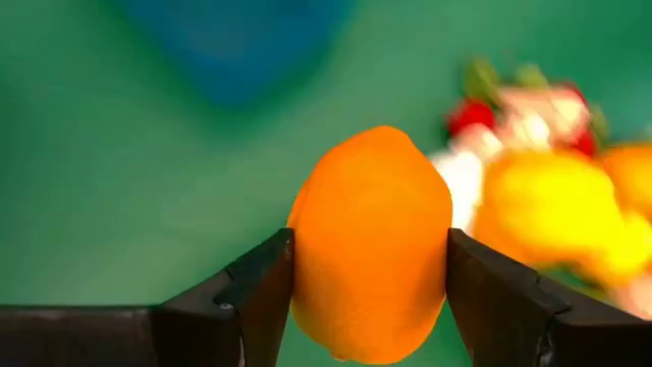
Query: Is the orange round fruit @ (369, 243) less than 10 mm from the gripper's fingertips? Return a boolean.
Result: False
